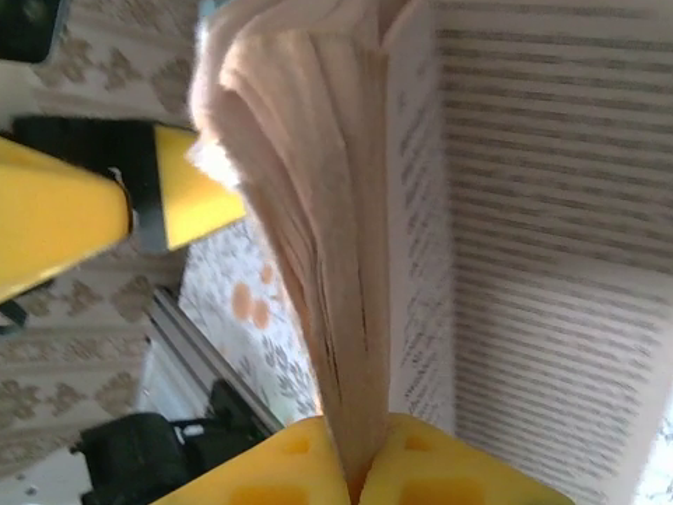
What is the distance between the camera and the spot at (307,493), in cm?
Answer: 7.0 cm
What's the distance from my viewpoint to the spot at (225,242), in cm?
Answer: 58.6 cm
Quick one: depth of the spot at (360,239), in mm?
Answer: 71 mm
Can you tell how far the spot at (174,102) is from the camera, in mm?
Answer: 662 mm
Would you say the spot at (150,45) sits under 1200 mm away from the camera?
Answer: yes
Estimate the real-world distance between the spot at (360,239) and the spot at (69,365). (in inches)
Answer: 28.9 in
